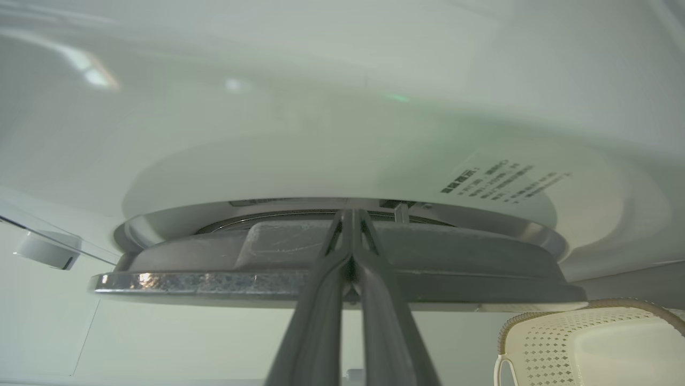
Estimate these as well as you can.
Compared with the surface at (539, 369), is the surface at (618, 347) farther from the camera? (Y/N)

N

What is the depth value of the surface at (508, 339)?

About 43.3 centimetres

Straight-line distance, the surface at (508, 339) to the surface at (618, 347)?

About 14.6 centimetres

What is the distance between the camera and the surface at (509, 328)?

About 42.7 centimetres

